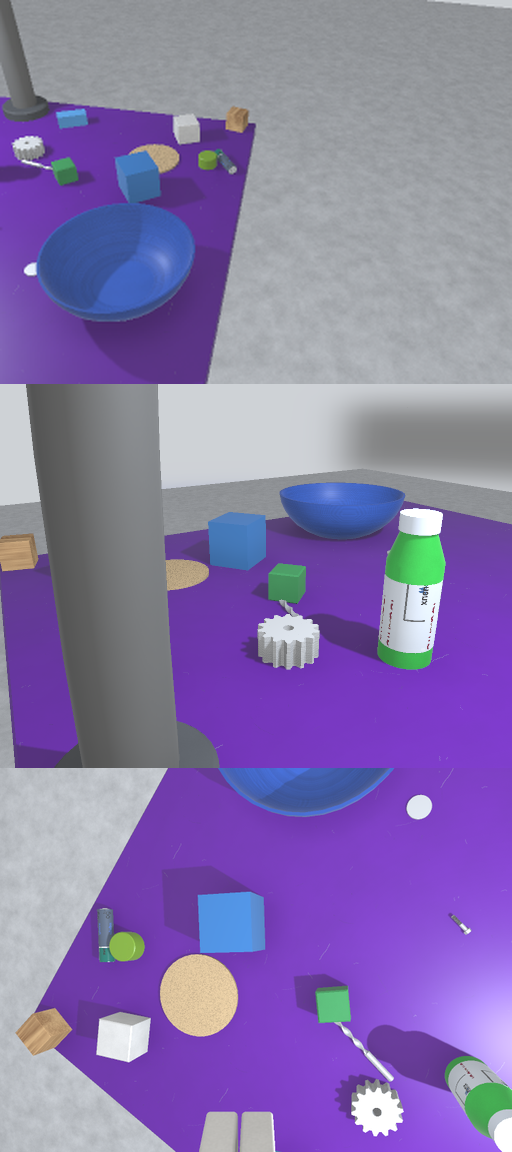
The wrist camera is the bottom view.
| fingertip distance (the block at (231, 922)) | 28.9 centimetres |
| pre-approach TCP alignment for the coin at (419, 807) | Right by 16.9 centimetres, then up by 13.3 centimetres |
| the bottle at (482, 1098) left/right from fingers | Right by 18.7 centimetres |
